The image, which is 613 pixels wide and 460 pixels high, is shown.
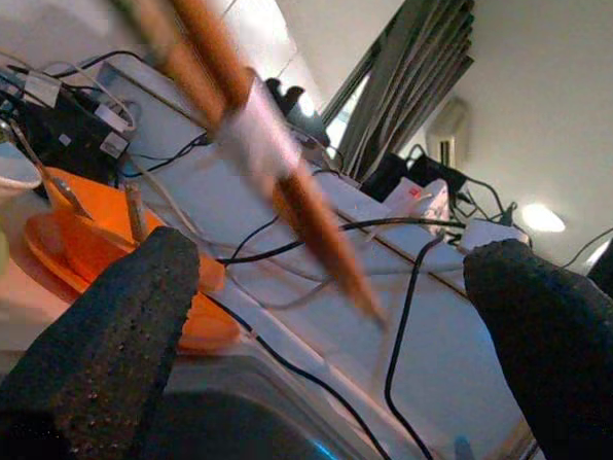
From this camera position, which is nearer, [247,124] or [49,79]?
[247,124]

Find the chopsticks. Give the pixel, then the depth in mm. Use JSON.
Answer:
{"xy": [276, 173], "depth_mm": 105}

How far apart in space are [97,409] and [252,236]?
19.99 inches

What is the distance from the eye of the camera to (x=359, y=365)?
1.625 feet

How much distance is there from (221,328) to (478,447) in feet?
0.944

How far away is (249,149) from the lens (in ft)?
0.321

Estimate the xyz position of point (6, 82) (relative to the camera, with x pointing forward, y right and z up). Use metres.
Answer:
(0.583, -0.428, 0.210)

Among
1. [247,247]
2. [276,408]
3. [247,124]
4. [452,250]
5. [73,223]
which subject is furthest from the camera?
[247,247]

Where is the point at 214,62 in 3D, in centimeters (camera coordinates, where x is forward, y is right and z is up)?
(8.0, -1.8, 3.3)

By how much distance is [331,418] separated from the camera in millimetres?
450

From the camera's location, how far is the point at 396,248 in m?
0.494

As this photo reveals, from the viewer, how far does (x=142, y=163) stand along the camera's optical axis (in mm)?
685

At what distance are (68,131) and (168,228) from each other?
0.619m

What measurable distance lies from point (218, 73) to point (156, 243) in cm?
3.8

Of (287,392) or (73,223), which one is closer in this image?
(73,223)

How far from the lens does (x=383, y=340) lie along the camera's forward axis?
1.613ft

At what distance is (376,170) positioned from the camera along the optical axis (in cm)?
60.4

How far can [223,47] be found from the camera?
0.257 feet
